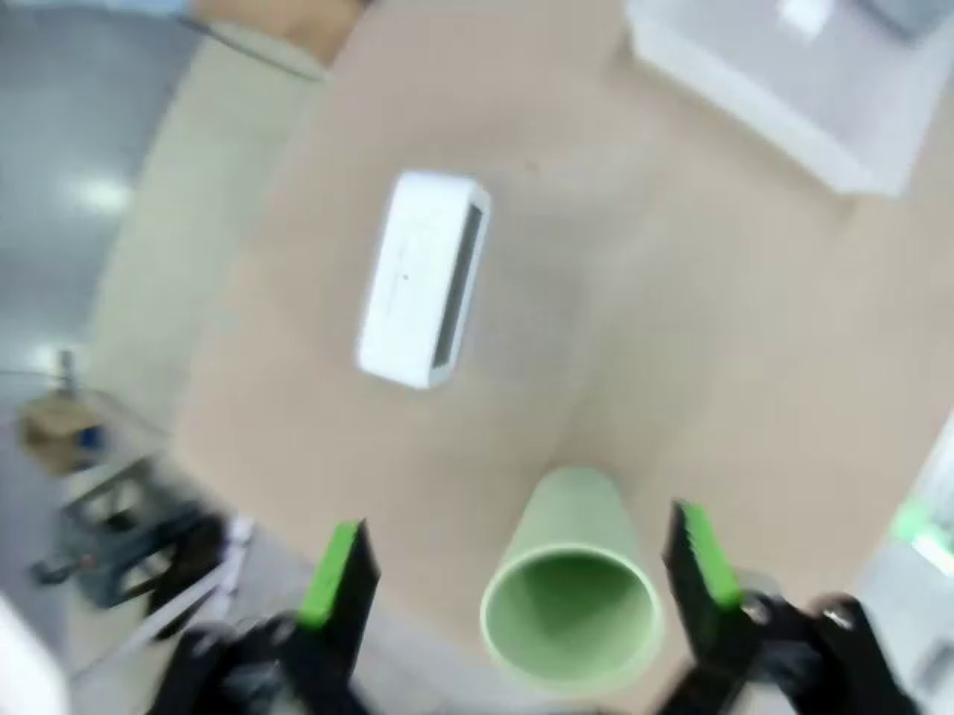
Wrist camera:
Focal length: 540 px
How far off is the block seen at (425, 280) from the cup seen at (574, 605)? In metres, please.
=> Straight line: 0.222 metres.
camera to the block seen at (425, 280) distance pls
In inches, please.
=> Roughly 12.8 inches.
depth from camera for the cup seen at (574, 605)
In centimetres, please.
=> Somewhere near 31.3 centimetres.
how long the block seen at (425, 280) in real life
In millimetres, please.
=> close to 132 millimetres
